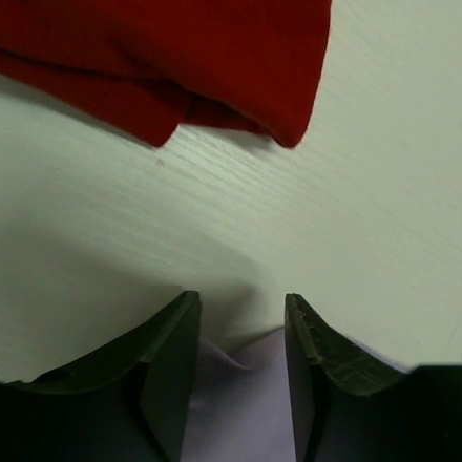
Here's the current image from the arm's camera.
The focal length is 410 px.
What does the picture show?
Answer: A dark two-fingered gripper is over a pale surface, with a red cloth at the top and a greyish-purple cloth at the bottom.
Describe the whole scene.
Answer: A folded red fabric lies at the top of a pale, faintly grained surface. At the bottom, two dark gripper fingers stand on either side of a greyish-purple fabric. The lighting is dim, with soft shadows on the surface.
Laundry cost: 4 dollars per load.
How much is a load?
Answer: 4 dollars.
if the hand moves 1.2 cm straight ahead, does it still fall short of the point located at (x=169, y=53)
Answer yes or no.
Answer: yes
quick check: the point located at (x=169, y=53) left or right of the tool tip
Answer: left
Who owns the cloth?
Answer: The photo can't tell me that.
